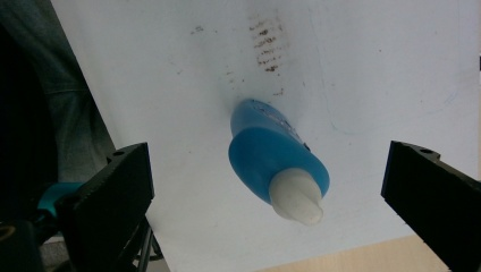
What does the white angled nozzle cap measure across in cm? Reply in plain English. Best guess: 3.2 centimeters.
Say the depth of the white angled nozzle cap. Measure in cm. Reply in plain English. Its depth is about 15.2 centimeters.
